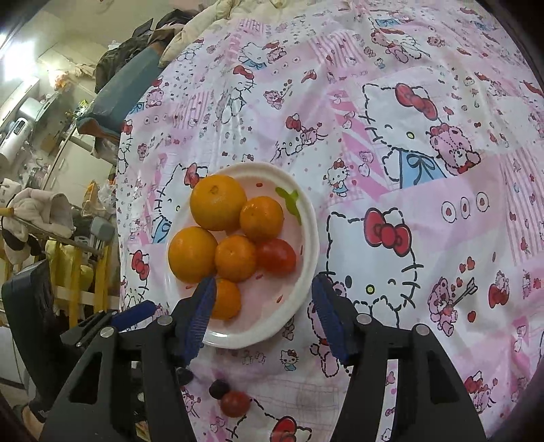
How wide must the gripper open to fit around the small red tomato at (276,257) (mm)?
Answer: 35 millimeters
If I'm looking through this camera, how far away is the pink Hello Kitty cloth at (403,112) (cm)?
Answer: 16.0 centimeters
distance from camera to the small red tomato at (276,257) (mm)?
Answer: 175 millimeters
